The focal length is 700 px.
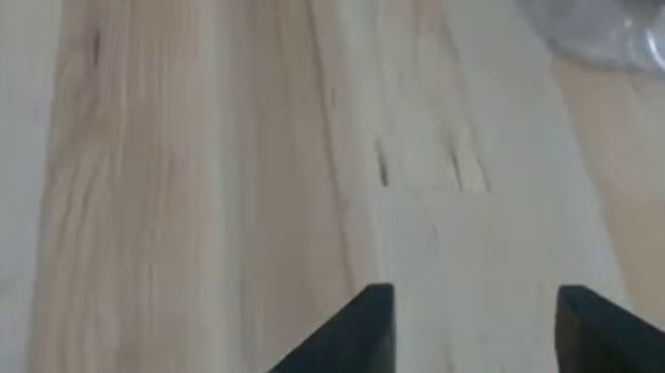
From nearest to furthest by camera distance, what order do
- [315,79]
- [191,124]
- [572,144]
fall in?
[191,124], [315,79], [572,144]

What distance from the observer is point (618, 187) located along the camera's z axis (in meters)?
0.246

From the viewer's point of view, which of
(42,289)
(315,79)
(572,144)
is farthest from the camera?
(572,144)

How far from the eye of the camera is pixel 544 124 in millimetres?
251

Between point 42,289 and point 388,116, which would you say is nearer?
point 42,289

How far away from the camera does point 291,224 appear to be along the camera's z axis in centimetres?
19.8

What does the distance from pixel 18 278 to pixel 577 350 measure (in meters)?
0.129

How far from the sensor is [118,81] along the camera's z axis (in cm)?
20.5

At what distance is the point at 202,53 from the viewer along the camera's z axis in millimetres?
220

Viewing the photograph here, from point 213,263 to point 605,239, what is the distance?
0.430 ft

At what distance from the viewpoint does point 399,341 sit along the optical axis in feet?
0.619

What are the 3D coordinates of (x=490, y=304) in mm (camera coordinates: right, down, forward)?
(47, 35, 203)

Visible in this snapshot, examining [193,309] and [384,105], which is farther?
[384,105]

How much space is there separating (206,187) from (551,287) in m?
0.107

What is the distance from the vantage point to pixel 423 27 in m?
0.258

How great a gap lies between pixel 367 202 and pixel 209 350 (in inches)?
2.51

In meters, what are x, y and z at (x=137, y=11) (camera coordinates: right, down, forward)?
(-0.058, -0.052, 0.220)

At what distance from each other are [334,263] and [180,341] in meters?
0.046

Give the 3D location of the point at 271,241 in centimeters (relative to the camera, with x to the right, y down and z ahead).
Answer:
(-1.6, 1.5, 19.3)

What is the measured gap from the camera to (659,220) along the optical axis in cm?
24.4

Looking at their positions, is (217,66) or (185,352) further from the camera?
(217,66)

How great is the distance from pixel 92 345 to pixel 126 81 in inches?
3.02

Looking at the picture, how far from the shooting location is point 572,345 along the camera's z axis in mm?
92
